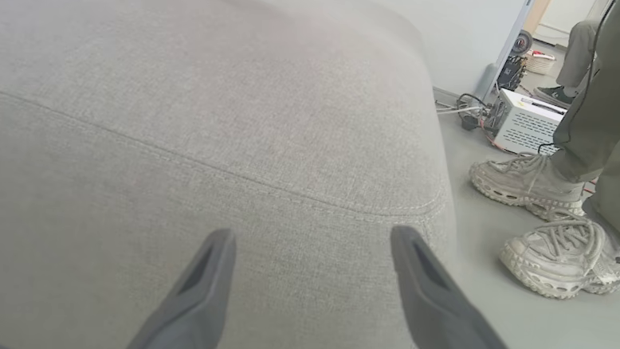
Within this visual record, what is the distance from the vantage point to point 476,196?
0.957 m

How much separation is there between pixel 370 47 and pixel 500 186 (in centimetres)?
68.6

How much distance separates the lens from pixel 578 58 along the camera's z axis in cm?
169.4

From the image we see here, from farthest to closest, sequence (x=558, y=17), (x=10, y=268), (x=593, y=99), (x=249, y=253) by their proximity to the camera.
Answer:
(x=558, y=17) → (x=593, y=99) → (x=10, y=268) → (x=249, y=253)

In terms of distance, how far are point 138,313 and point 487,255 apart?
27.33 inches

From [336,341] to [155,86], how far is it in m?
0.198

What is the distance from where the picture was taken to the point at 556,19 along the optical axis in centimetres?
357.6

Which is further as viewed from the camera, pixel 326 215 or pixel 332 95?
pixel 332 95

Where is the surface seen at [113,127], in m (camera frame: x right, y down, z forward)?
(-0.115, -0.028, 0.231)

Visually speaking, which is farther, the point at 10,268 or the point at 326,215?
the point at 10,268

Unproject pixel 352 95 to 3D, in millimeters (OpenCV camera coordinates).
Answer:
(33, -62, 306)

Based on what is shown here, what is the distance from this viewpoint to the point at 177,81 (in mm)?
262

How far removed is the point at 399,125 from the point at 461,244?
1.846ft

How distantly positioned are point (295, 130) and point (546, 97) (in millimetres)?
1964

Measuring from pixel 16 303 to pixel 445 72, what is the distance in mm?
1380

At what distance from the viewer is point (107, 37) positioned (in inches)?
11.21

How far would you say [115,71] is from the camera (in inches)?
10.14

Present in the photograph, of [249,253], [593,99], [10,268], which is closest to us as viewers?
[249,253]

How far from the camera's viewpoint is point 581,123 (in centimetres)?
78.8

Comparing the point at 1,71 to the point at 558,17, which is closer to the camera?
the point at 1,71

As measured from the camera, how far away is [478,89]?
1379 mm

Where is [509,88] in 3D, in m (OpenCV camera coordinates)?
(0.823, -0.358, 1.597)

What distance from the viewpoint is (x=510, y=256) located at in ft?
2.335
